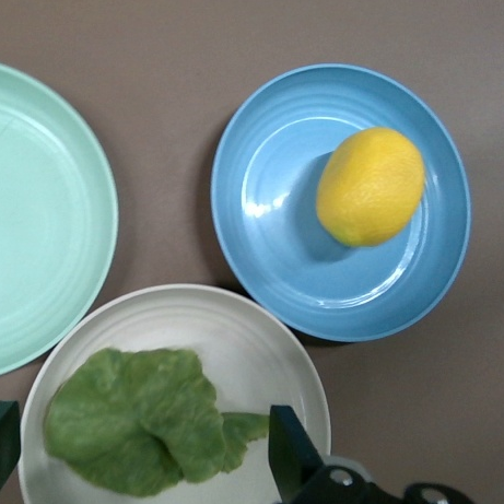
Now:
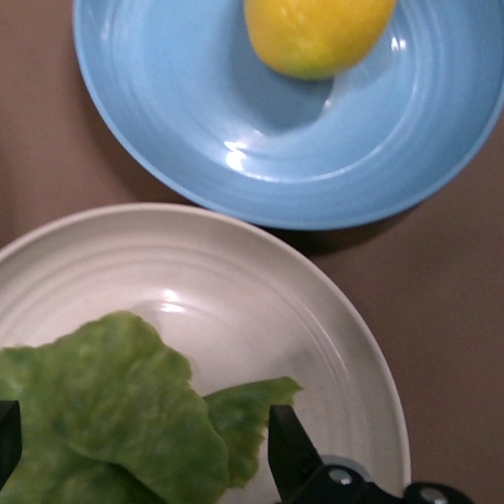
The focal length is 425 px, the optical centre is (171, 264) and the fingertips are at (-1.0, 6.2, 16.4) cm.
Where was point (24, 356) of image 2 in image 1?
[117, 357]
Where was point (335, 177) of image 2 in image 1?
[333, 303]
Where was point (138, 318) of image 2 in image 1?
[196, 355]
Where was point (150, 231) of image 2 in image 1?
[218, 304]
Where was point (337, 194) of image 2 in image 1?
[332, 313]
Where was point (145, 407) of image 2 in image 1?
[186, 411]
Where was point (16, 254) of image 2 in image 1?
[135, 297]
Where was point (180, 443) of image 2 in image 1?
[202, 438]
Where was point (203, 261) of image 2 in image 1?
[242, 330]
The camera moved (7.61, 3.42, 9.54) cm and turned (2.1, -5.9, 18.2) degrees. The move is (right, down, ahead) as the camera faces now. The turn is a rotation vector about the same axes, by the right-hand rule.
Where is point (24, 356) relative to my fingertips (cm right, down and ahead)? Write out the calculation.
Match in image 1: (117, 357)
Lens distortion: small
Without the rotation = (117, 357) rotated by (-2.1, 5.9, -18.2) degrees = (194, 378)
Disparity in x = 194 - 24 = 170 px
Pixels from centre = 194 - 171 = 23 px
Depth = (focal length * move right - pixels from centre * move ahead) / disparity = (425 * 7.61 - 23 * 9.54) / 170 = (3234.25 - 219.42) / 170 = 3014.83 / 170 = 17.7 cm
Right of the camera = (x - centre x) * depth / focal length = (24 - 171) * 17.7 / 425 = -6.1 cm
Down from the camera = (y - centre y) * depth / focal length = (356 - 264) * 17.7 / 425 = 3.8 cm
From the fingertips = (right, down, depth) - fingertips = (-6.1, 3.8, 17.7) - (-1.0, 6.2, 16.4) = (-5.1, -2.4, 1.3) cm
Is that point where the fingertips would close? no
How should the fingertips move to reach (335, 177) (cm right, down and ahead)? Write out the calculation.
Match in image 1: (333, 303)
Lens distortion: small
Without the rotation = (333, 303) rotated by (-2.1, 5.9, -18.2) degrees = (392, 258)
Disparity in y = 258 - 177 = 81 px
Pixels from centre = 258 - 264 = -6 px
Depth = (focal length * move down - pixels from centre * move ahead) / disparity = (425 * 3.42 - (-6) * 9.54) / 81 = (1453.5 - (-57.24)) / 81 = 1510.74 / 81 = 18.7 cm
Right of the camera = (x - centre x) * depth / focal length = (335 - 171) * 18.7 / 425 = 7.2 cm
Down from the camera = (y - centre y) * depth / focal length = (177 - 264) * 18.7 / 425 = -3.8 cm
From the fingertips = (right, down, depth) - fingertips = (7.2, -3.8, 18.7) - (-1.0, 6.2, 16.4) = (8.2, -10.0, 2.3) cm
Is that point where the fingertips would close? no
